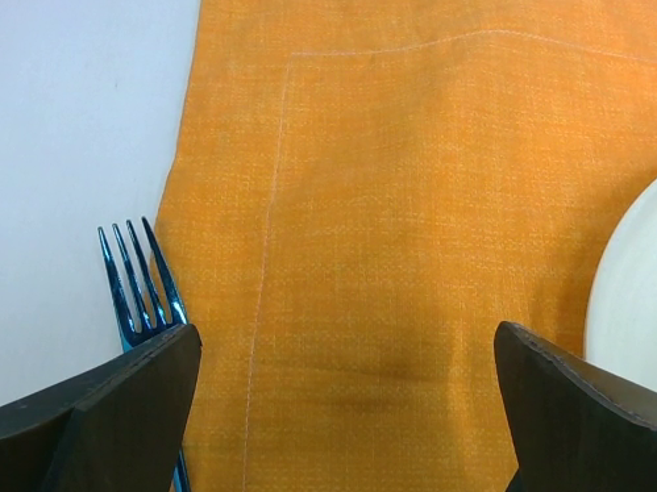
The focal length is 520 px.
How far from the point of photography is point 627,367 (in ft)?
0.545

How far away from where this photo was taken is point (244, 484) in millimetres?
161

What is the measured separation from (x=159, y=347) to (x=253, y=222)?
8.5 centimetres

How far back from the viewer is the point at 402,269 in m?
0.190

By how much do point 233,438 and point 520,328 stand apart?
98 millimetres

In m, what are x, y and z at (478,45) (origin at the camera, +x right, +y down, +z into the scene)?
(0.068, -0.090, 0.234)

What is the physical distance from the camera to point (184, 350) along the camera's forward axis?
0.451 feet

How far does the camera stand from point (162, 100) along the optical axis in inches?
9.14

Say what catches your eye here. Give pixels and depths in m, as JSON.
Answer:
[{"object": "blue fork", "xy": [144, 284], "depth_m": 0.194}]

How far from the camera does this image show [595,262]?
0.615 feet

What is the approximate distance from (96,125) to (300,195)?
9.8 centimetres

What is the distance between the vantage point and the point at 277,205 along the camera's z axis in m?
0.204

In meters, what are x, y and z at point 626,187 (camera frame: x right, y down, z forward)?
(0.118, -0.023, 0.202)

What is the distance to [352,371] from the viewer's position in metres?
0.174

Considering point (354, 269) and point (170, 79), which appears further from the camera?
point (170, 79)

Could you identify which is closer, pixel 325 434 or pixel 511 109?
pixel 325 434

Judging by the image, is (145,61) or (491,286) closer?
(491,286)

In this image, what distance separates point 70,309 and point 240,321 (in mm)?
65
